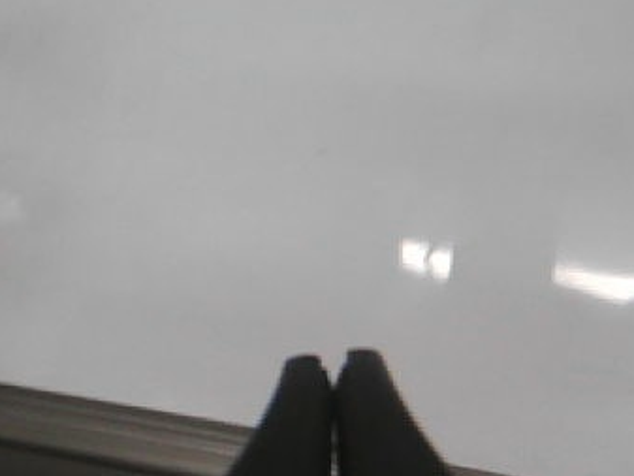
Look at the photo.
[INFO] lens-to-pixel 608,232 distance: 28.3 centimetres
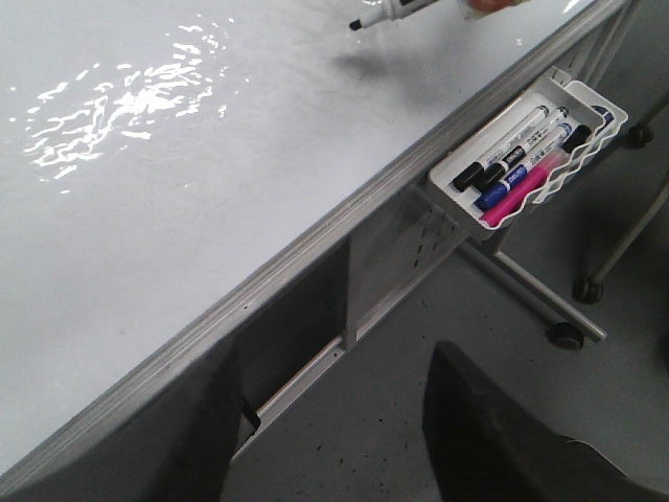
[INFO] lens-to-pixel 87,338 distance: 24.5 centimetres
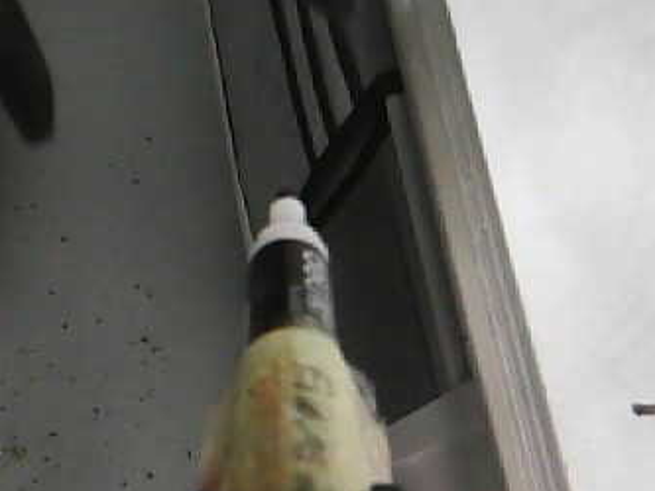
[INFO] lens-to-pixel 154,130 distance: 118.4 centimetres
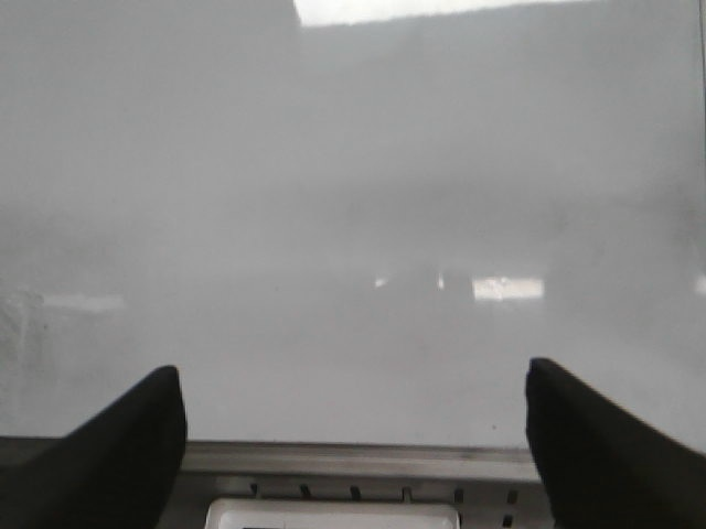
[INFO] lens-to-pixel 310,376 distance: 31.8 centimetres
